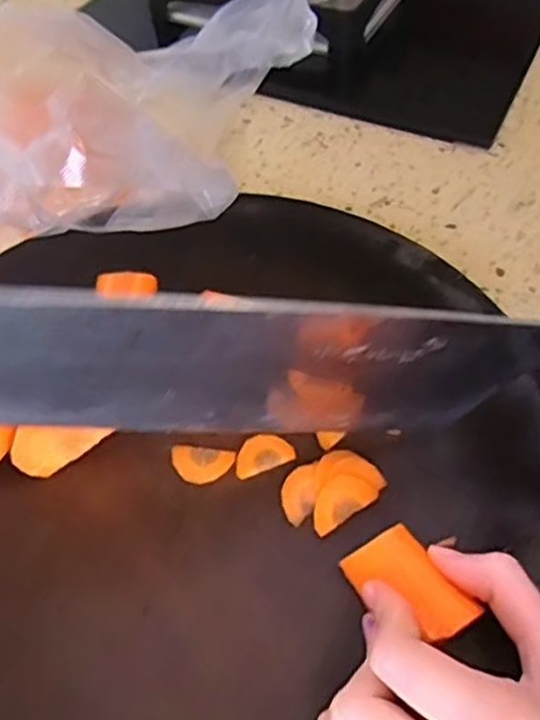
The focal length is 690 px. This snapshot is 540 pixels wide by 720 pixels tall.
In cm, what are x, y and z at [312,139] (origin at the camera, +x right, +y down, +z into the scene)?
(3.2, -16.3, 49.6)

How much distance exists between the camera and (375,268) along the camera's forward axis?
0.362 m

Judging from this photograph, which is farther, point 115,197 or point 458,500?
point 115,197

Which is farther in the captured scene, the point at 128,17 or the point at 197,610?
the point at 128,17

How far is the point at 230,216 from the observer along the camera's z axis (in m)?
0.385

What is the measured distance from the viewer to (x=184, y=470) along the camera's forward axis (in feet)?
0.993

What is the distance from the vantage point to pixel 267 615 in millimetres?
267

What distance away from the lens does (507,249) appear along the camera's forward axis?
0.425m

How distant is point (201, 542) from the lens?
0.286 m

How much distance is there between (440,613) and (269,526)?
7.2 cm

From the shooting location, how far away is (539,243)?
0.430 meters

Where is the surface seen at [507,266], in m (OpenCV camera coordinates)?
(0.144, -0.058, 0.418)

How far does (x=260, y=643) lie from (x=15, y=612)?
0.305ft

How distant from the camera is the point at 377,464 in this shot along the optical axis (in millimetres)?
294

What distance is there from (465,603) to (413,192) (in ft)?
0.933

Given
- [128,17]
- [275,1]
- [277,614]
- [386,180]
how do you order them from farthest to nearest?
[128,17], [386,180], [275,1], [277,614]

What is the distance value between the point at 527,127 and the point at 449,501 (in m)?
0.337

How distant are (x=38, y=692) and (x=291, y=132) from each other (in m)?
0.389

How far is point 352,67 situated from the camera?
1.830ft

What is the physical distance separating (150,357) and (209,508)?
11.4cm

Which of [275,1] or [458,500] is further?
[275,1]

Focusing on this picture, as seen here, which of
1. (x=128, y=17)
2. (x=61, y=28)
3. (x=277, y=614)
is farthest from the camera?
(x=128, y=17)

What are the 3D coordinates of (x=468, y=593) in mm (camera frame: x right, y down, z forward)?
(69, 80, 255)
